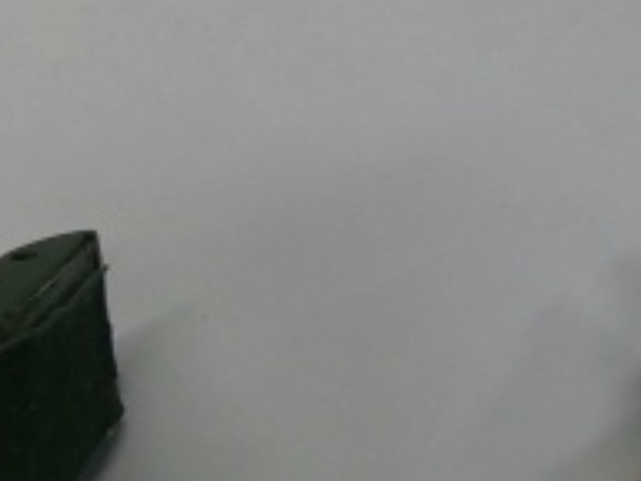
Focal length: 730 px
how much deeper in the frame is the spot at (x=509, y=58) than the spot at (x=268, y=372)
Roughly is fine. Tell me briefly.
4 centimetres farther.
distance from camera to the spot at (x=569, y=172)? Roughly is fine. Answer in a sentence.
That's 13 centimetres.
Checking: how far is the spot at (x=525, y=399) from my camera right now? Roughly is fine. Tell me briefly.
About 10 centimetres.
How far is it from the spot at (x=278, y=88) over to the spot at (x=525, y=399)? Roughly is fine. Answer in a sentence.
My estimate is 7 centimetres.
What's the depth of the spot at (x=195, y=392) in this frame? Roughly is fine. Tell me briefly.
About 10 centimetres from the camera.
Camera distance of the spot at (x=278, y=88)? Roughly is fine. Tell me briefly.
14 centimetres, roughly.
Could you tell me how far apart the spot at (x=485, y=278) and the spot at (x=195, y=392) really are? Roughly is fine. Tell me briefly.
About 5 centimetres.
distance from the spot at (x=268, y=372) to the spot at (x=509, y=58)? Roughly is fine. Tell me briefly.
Straight line: 8 centimetres.
